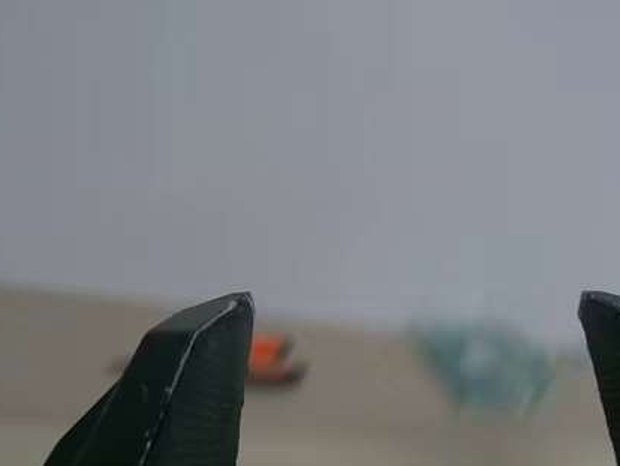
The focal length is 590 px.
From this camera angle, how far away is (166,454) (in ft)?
0.210

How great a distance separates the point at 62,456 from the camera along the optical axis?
6.3 centimetres

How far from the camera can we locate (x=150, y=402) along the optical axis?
0.215 feet

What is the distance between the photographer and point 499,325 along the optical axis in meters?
0.799
